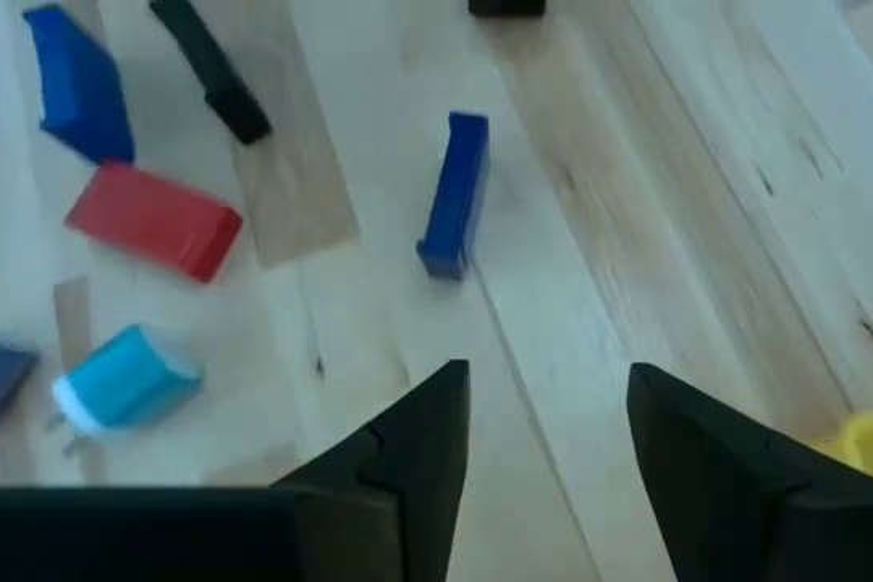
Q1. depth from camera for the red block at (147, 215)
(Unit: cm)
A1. 21.9

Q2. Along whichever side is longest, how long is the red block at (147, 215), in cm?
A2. 6.3

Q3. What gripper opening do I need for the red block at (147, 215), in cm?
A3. 3.3

